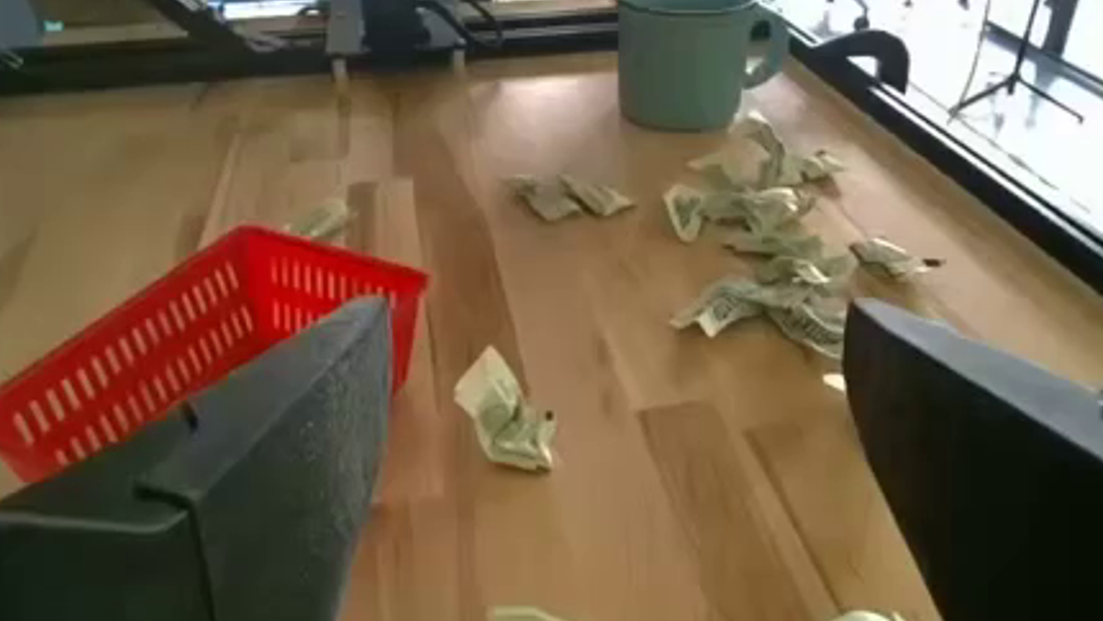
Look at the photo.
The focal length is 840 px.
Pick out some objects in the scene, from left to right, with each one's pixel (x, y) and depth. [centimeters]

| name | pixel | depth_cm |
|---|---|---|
| crumpled paper | [329, 216] | 53.4 |
| crumpled paper | [511, 432] | 37.5 |
| crumpled paper | [550, 198] | 55.3 |
| crumpled paper | [601, 201] | 54.8 |
| crumpled paper | [683, 204] | 54.5 |
| crumpled paper | [727, 301] | 44.8 |
| crumpled paper | [881, 255] | 47.6 |

